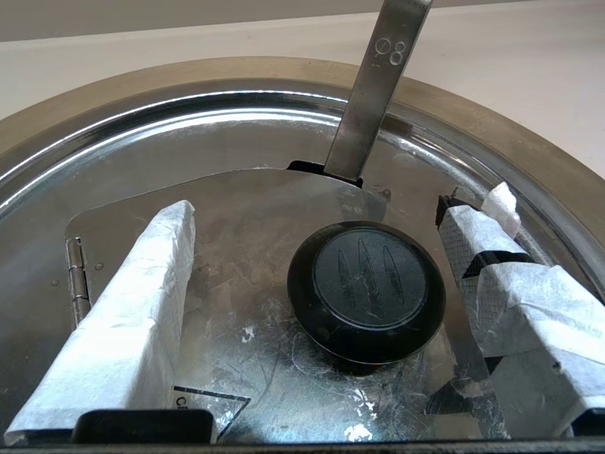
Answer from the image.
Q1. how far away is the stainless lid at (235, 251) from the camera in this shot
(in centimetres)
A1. About 14.1 centimetres.

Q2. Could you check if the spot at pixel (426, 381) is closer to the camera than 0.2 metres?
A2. Yes.

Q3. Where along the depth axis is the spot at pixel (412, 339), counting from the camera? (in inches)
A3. About 4.0 inches.

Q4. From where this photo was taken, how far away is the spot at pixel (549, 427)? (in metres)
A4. About 0.068 metres.

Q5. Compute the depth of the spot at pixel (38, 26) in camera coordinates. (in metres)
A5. About 0.209 metres.

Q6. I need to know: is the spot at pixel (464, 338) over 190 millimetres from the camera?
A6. No.

